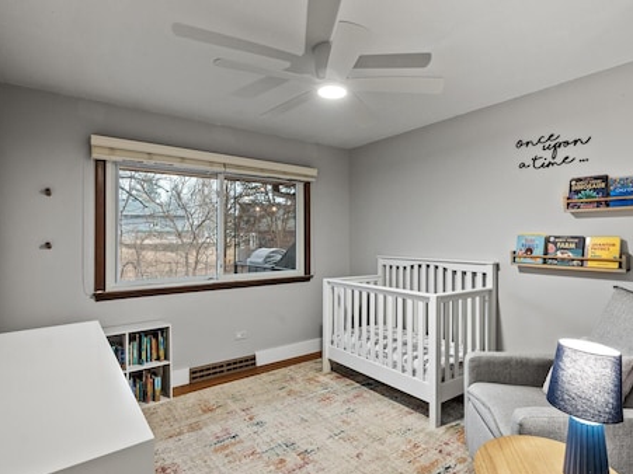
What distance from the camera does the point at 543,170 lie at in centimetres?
257

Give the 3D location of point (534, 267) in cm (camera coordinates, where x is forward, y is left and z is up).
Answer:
(260, -156, -21)

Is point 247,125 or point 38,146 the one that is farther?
point 247,125

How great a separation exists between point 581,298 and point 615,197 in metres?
0.67

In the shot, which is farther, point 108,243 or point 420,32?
point 108,243

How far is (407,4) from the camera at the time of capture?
68.2 inches

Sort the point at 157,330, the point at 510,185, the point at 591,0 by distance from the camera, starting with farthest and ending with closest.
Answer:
the point at 157,330, the point at 510,185, the point at 591,0

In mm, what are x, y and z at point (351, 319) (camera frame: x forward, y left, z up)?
(3529, -339, -750)

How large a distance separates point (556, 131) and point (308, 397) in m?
2.68

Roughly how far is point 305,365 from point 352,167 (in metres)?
2.23

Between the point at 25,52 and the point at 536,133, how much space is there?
10.6 ft

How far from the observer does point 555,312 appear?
97.7 inches

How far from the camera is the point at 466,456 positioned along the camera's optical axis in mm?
2122

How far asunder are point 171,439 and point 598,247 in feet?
9.61

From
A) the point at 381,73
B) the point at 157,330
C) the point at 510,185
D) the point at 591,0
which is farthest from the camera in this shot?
the point at 157,330

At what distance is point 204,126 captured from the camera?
365cm

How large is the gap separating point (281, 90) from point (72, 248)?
1.93m

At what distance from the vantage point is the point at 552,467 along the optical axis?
124 centimetres

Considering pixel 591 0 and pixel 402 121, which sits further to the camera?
pixel 402 121

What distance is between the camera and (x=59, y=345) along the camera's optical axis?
1.95 meters

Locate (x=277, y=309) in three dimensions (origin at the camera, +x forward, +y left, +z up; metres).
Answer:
(4.00, 0.37, -0.73)

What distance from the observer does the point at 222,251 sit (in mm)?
3761

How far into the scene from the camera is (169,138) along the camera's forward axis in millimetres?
3486
